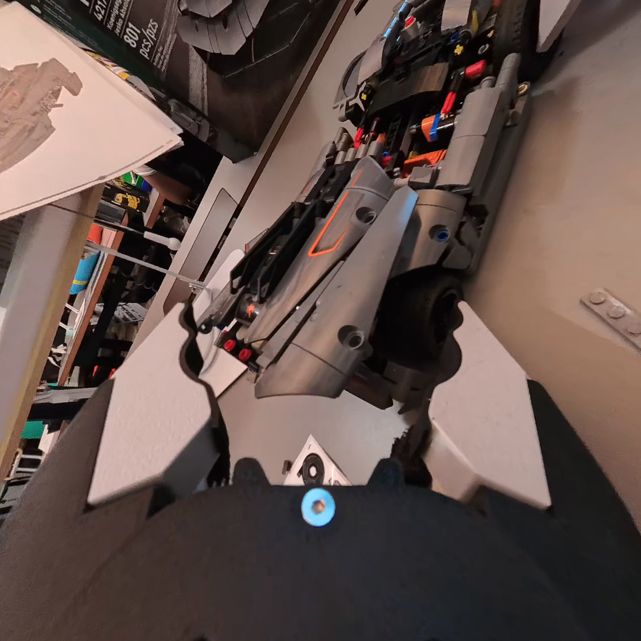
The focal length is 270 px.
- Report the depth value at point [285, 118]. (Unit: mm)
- It's 350 mm away.
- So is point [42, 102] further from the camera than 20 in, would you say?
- nope
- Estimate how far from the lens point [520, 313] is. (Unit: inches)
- It's about 5.3 in away.
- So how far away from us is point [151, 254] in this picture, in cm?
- Estimated at 170.6 cm.
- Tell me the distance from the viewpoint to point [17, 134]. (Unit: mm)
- The camera is 203 mm from point [17, 134].
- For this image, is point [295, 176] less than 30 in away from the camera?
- yep
